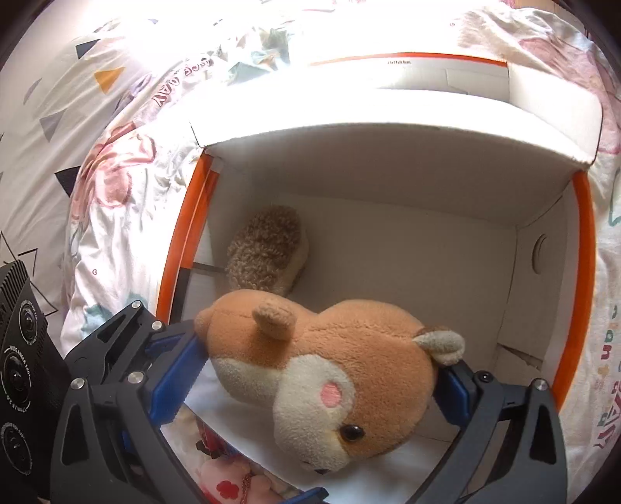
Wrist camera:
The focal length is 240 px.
**Question:** camera to the spot at (395, 330) longer than camera to the spot at (461, 217)? Reply YES or NO.
**Answer:** NO

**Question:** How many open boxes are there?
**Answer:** There is one open box.

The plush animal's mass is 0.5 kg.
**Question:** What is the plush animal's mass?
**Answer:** 0.5 kg

**Question:** is the point seen at (116, 193) closer than 10 cm to the camera
Reply YES or NO.
**Answer:** NO

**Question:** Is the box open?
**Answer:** Yes, it's open.

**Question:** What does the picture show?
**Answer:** A robot gripper holds an orange-brown and cream plush animal over an open white box with orange edges, resting on patterned bedding.

**Question:** Given the spot at (391, 387) and the spot at (453, 133), return the one closer to the camera.
**Answer:** the spot at (391, 387)

